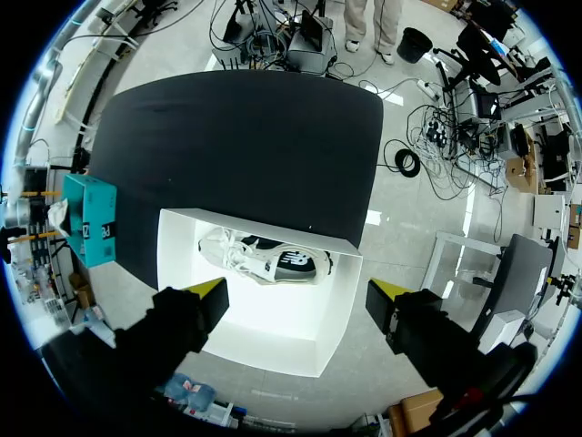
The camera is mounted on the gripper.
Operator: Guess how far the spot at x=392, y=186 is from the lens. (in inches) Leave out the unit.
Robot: 45.5
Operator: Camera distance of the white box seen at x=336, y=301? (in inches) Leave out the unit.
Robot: 14.6
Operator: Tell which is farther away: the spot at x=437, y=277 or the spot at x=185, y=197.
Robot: spot at x=437, y=277
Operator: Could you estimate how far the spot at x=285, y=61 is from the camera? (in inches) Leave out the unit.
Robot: 37.9
